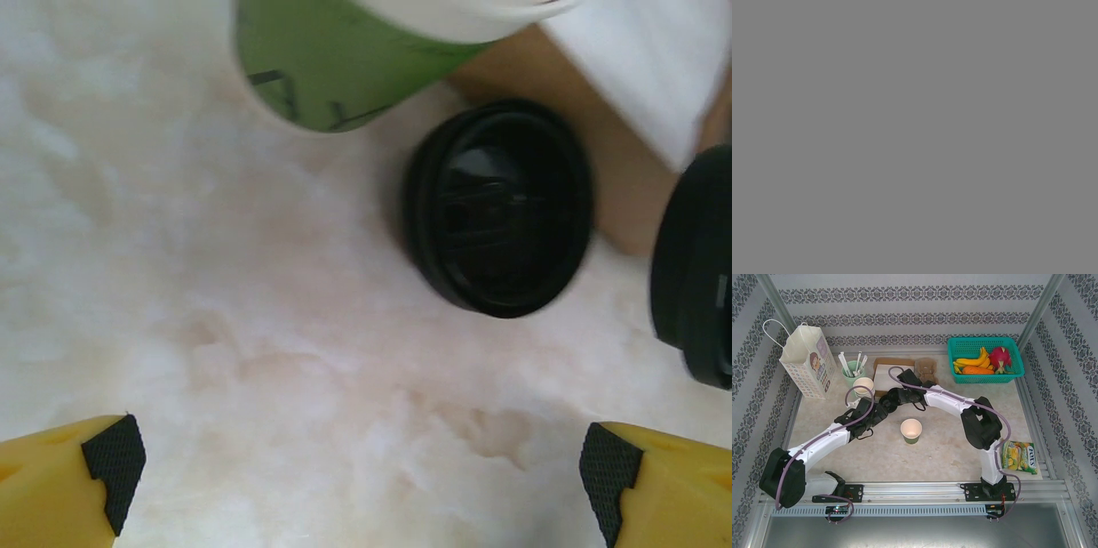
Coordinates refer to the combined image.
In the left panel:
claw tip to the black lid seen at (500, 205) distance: 139 mm.
